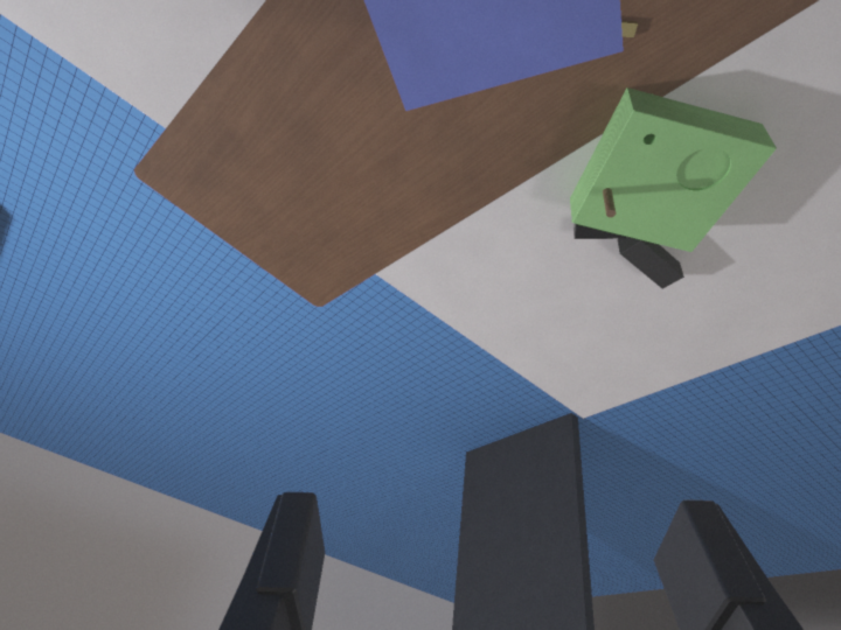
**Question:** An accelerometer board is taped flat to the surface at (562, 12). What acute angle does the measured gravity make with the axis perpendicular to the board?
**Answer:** around 0 degrees

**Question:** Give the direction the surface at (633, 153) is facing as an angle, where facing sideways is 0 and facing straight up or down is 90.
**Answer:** around 90 degrees

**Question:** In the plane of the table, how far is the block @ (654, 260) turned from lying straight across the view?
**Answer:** around 38 degrees

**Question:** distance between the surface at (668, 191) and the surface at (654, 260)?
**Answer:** around 10 centimetres

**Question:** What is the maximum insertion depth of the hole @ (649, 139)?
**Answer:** around 1 centimetre

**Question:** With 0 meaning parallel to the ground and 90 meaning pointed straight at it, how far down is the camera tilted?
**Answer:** around 41 degrees

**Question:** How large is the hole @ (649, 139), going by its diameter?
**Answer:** around 1 centimetre

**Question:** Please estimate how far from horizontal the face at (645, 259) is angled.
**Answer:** around 0 degrees

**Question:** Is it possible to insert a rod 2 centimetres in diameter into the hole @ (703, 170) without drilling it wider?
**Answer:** yes

